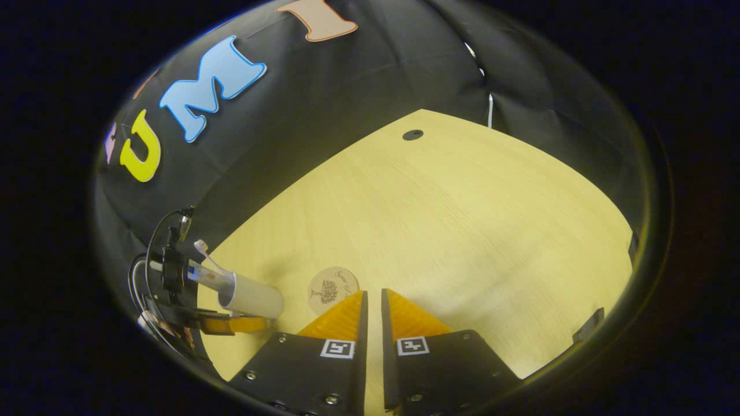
Q: Can you measure pixel x=507, y=210 to pixel x=380, y=138 in centimeters?
A: 39.9
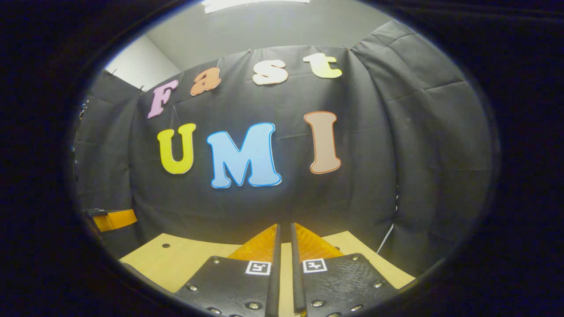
Q: Can you measure pixel x=365, y=98 to pixel x=368, y=245 in centimeters?
A: 86.8
